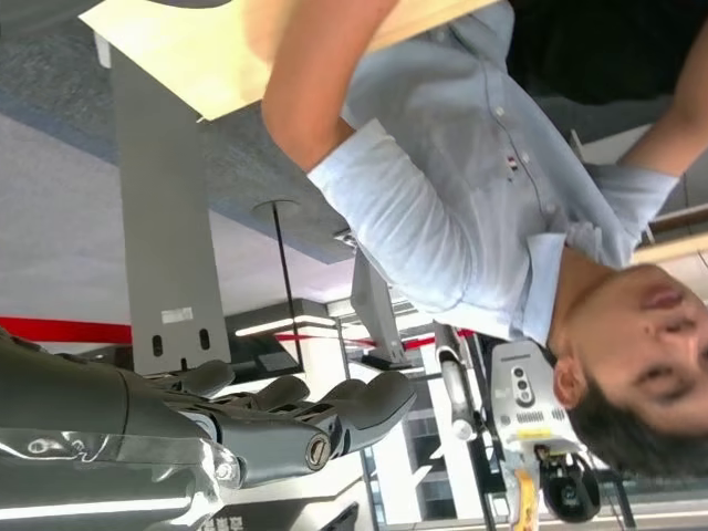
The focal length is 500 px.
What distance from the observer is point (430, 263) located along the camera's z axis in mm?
529

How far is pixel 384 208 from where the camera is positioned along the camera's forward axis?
0.494 metres

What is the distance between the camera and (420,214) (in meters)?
0.510

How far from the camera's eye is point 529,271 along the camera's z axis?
1.904 feet
